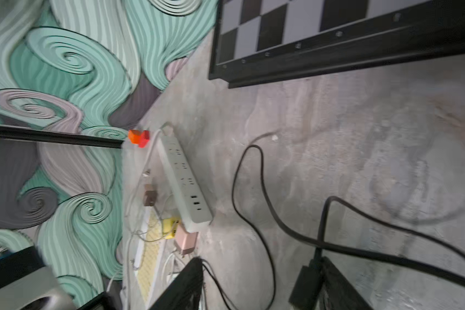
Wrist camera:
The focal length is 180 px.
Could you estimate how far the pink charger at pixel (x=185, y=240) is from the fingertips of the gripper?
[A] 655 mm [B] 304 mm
[B]

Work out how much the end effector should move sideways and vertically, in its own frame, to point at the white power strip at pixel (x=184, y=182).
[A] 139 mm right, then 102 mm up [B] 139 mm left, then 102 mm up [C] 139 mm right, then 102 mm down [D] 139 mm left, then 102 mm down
[D]

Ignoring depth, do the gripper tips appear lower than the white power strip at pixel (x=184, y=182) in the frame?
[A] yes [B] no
[A]

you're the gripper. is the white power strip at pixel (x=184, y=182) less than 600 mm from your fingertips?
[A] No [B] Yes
[B]

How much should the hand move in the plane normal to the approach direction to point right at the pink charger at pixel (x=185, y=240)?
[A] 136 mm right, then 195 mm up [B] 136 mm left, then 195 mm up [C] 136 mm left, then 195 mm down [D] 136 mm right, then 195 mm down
[C]

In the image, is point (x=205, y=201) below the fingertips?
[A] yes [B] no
[B]

